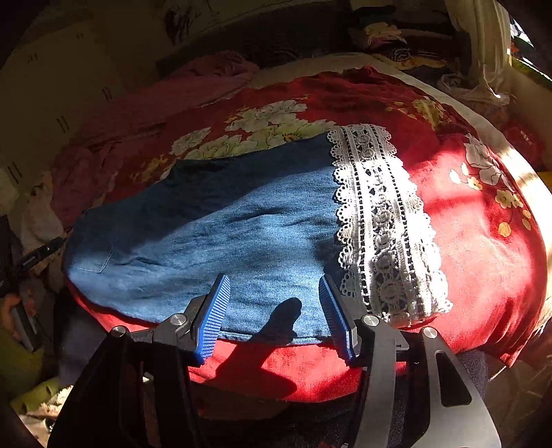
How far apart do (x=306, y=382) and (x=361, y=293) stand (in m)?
0.073

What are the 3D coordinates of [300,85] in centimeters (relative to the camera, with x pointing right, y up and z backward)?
(8.0, 42.3, -53.0)

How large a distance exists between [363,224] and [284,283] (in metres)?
0.074

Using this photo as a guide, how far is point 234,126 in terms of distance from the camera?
39.6 centimetres

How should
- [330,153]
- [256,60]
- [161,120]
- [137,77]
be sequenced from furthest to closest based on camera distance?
[137,77] → [256,60] → [161,120] → [330,153]

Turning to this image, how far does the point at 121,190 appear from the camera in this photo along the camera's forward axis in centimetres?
43.5

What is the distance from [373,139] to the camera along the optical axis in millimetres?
182

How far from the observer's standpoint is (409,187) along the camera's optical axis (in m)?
0.145

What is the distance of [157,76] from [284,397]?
2.962 m

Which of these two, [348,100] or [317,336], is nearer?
[317,336]

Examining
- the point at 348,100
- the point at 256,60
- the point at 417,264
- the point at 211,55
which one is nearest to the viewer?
the point at 417,264

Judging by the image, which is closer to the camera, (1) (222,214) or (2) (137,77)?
(1) (222,214)

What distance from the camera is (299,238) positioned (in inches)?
6.46

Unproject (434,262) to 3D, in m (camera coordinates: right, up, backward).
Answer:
(0.108, -0.024, -0.112)

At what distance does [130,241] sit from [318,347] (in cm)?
26.4

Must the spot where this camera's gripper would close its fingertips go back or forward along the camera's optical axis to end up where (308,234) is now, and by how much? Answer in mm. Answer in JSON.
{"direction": "forward", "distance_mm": 35}

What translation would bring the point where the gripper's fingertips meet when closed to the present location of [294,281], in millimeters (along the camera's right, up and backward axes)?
(13, -2, -17)

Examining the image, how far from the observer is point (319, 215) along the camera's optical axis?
0.169 m

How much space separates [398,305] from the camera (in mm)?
111

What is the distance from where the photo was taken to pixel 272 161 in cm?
21.6

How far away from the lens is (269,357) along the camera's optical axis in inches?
5.19

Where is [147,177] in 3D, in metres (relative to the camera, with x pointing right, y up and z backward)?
(-0.287, 0.111, -0.409)

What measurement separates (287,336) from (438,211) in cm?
15.3

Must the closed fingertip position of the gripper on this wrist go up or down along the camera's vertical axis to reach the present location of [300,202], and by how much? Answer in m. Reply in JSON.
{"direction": "up", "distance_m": 0.057}

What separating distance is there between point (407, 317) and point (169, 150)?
1.749 ft

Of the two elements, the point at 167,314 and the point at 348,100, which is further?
the point at 348,100

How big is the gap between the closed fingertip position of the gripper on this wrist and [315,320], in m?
0.038
